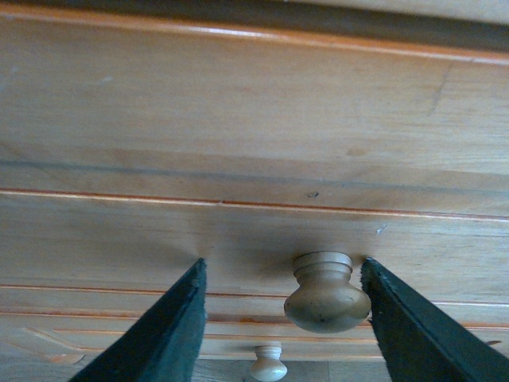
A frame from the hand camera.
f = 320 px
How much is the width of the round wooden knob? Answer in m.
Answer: 0.021 m
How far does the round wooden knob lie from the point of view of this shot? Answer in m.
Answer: 0.088 m
